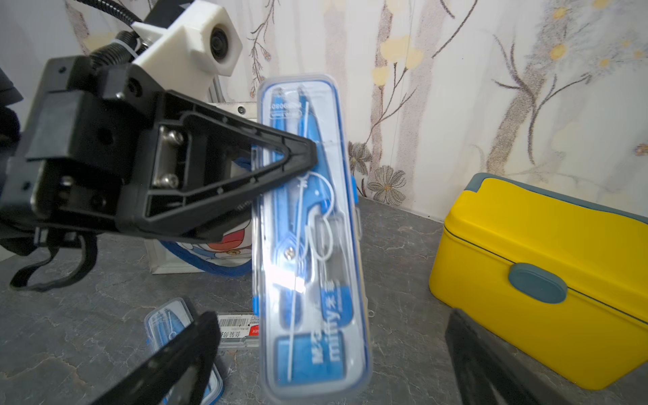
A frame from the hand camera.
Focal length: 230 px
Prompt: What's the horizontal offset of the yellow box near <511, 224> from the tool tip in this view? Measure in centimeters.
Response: 21.4 cm right

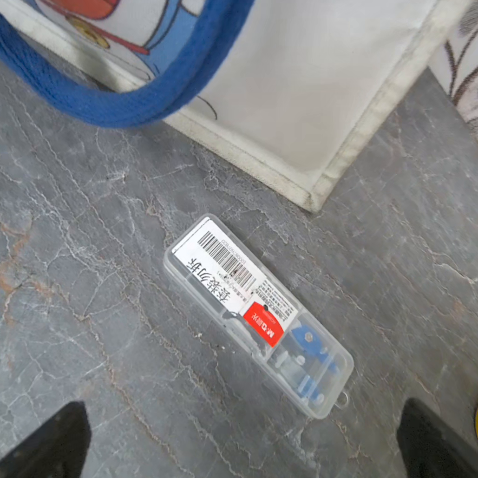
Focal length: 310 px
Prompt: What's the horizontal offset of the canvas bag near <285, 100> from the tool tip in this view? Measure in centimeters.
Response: 2.3 cm right

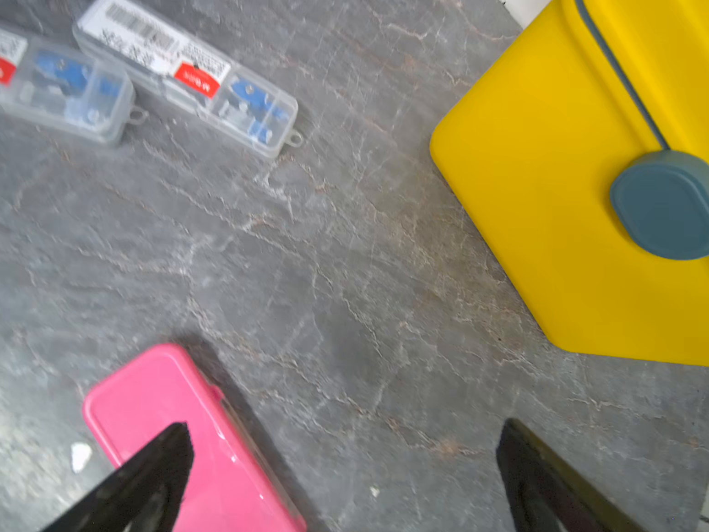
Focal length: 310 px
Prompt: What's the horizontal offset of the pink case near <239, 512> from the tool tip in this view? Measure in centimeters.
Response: 5.2 cm left

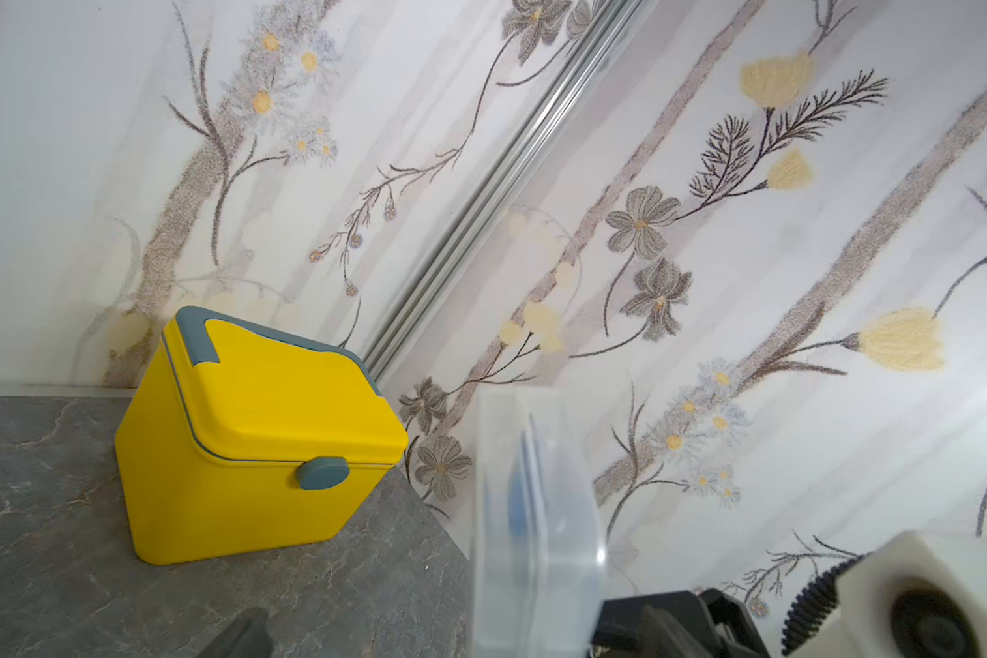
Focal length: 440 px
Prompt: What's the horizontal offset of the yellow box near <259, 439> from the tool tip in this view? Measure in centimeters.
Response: 14.2 cm left

